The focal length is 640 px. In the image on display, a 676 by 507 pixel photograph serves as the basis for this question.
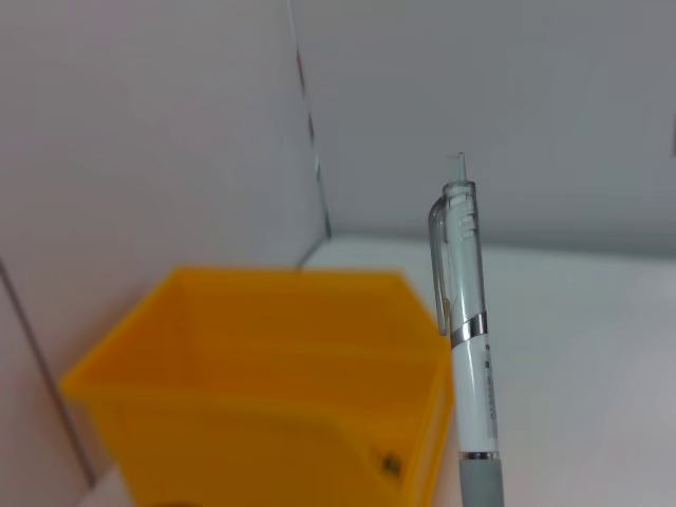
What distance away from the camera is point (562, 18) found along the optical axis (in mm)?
581

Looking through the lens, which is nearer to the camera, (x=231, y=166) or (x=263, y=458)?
(x=263, y=458)

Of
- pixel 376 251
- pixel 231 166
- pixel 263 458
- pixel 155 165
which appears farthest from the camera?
pixel 376 251

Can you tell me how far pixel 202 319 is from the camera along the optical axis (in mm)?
505

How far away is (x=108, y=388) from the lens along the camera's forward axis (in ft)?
1.27

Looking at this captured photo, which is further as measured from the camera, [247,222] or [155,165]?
[247,222]

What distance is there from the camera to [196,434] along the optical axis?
38.0 cm

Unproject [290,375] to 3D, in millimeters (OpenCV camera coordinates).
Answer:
(-31, 93, 501)

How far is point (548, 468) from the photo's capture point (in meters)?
0.43

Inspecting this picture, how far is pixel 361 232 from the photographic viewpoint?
769 millimetres

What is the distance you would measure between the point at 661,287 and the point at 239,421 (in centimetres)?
40.8

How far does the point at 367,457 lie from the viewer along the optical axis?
0.34m

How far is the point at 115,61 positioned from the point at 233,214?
191 millimetres

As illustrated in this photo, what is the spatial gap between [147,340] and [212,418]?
12.1 centimetres

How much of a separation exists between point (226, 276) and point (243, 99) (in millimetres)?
216

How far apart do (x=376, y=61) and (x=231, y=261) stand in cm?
25.2

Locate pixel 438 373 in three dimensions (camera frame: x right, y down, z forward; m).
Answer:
(0.072, 0.079, 0.434)

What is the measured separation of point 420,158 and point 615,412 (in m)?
0.34

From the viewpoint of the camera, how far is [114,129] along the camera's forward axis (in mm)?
478

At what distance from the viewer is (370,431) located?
0.48 meters

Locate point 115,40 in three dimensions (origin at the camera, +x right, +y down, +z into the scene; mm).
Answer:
(-156, -156, 471)

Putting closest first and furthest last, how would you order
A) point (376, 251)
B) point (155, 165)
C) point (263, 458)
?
point (263, 458)
point (155, 165)
point (376, 251)
